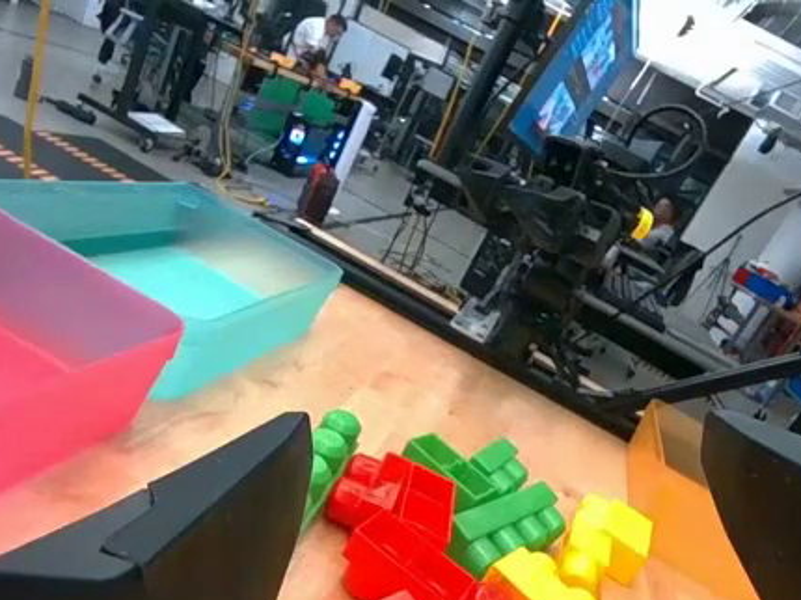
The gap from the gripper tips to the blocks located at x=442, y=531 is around 252 mm.
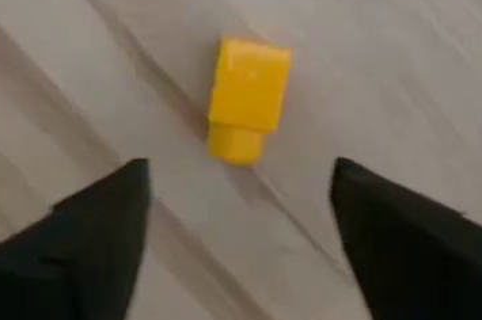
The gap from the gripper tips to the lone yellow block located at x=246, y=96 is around 97 mm.
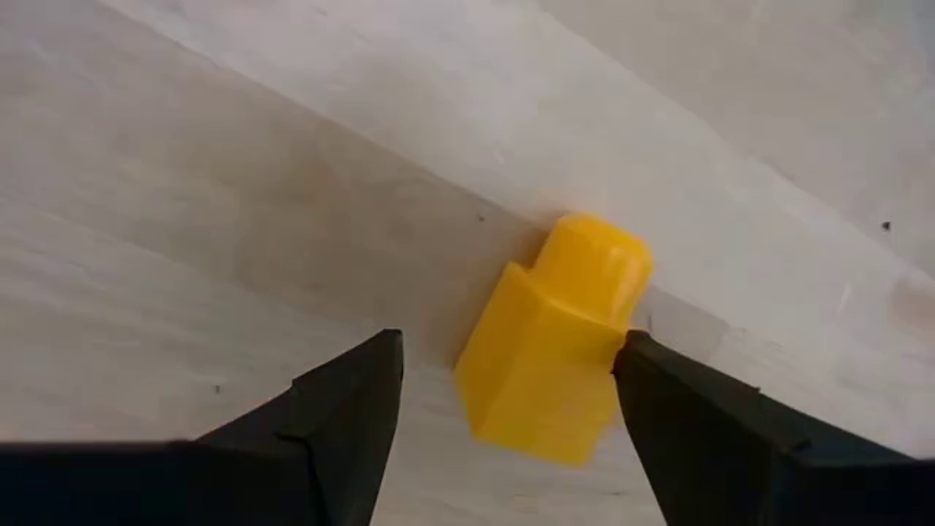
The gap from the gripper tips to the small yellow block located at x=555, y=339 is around 10 mm.
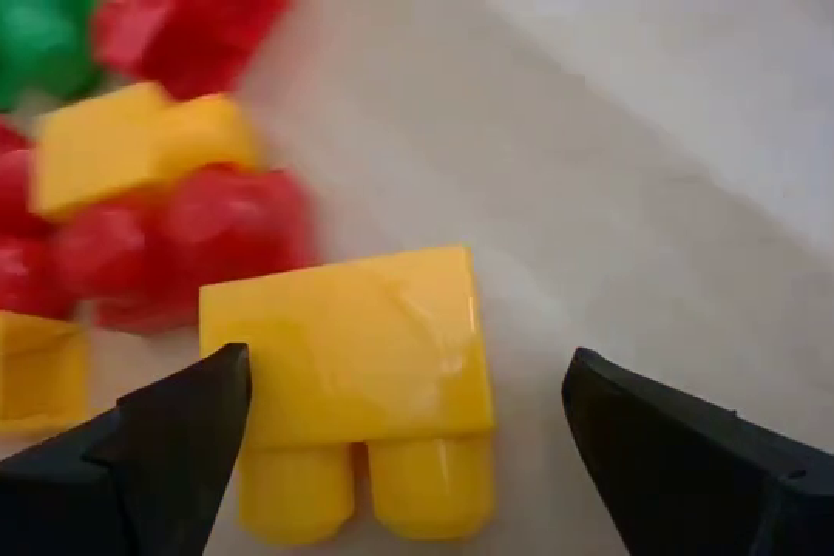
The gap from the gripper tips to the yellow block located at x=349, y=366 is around 16 mm.
